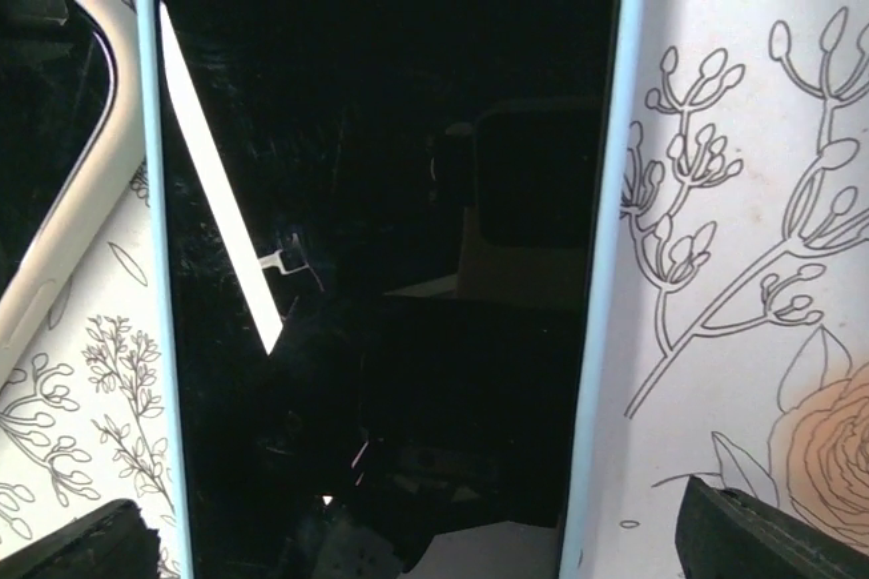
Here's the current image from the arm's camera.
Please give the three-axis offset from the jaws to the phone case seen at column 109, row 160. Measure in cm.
The end effector reaches the phone case seen at column 109, row 160 with its fingertips after moving 5.7 cm left, 5.5 cm up and 3.1 cm forward.
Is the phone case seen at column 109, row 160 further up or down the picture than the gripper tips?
The phone case seen at column 109, row 160 is further up in the picture.
